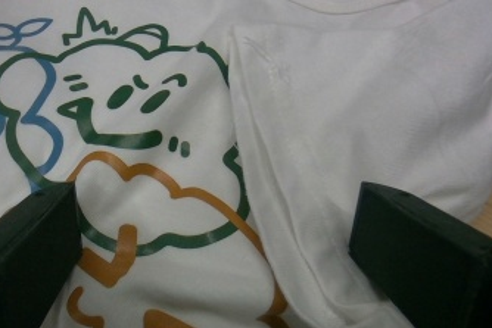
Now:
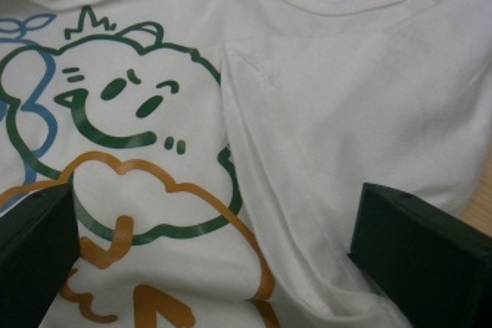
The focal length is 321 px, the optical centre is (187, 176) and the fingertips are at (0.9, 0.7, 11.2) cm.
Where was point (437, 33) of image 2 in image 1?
[450, 30]
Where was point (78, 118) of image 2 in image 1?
[85, 129]
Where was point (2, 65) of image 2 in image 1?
out of view
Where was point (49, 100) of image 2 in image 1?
[52, 111]
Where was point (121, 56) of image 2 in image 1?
[126, 61]
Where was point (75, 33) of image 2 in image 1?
[74, 38]
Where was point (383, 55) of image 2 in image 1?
[394, 54]
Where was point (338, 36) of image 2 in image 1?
[349, 31]
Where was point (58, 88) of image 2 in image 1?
[60, 98]
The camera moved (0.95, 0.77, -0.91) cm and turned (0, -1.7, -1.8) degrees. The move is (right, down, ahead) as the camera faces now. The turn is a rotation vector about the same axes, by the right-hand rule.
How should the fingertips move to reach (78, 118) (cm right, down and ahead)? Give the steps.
In image 1: (85, 129)
Lens distortion: small
With the camera's turn undone = (85, 129) rotated by (0, 1.7, 1.8) degrees = (97, 126)
Shift in x = 97 - 78 = 19 px
Pixels from centre = 97 - 187 = -90 px
Depth = (focal length · move right - pixels from centre · move ahead) / shift = (321 · 0.95 - (-90) · (-0.91)) / 19 = (304.95 - 81.9) / 19 = 223.05 / 19 = 11.7 cm
Right of the camera = (x - centre x) · depth / focal length = (78 - 187) · 11.7 / 321 = -4.0 cm
Down from the camera = (y - centre y) · depth / focal length = (118 - 176) · 11.7 / 321 = -2.1 cm
Offset = (right, down, depth) - fingertips = (-4.0, -2.1, 11.7) - (0.9, 0.7, 11.2) = (-4.9, -2.8, 0.5) cm
Would the fingertips close on that exact spot? no
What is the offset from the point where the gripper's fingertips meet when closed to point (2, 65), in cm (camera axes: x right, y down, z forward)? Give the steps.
In image 1: out of view, so can't triangulate
Estimated depth ≈ 14.5 cm
Right of the camera ≈ -8.5 cm
Down from the camera ≈ -5.1 cm
Offset = (right, down, depth) - fingertips = (-8.5, -5.1, 14.5) - (0.9, 0.7, 11.2) = (-9.4, -5.8, 3.3) cm
Would the fingertips close on that exact spot? no
